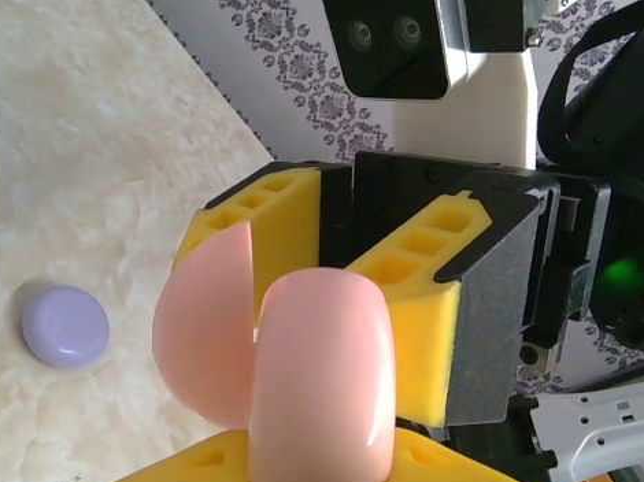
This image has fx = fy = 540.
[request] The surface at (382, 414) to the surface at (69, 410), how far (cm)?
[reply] 27.9 cm
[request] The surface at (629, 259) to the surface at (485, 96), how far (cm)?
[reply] 12.0 cm
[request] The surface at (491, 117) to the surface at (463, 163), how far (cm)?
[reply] 2.0 cm
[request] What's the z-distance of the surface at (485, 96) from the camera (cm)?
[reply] 16.9 cm
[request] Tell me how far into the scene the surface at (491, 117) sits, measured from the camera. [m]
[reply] 0.171 m
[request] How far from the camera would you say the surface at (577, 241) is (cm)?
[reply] 15.4 cm
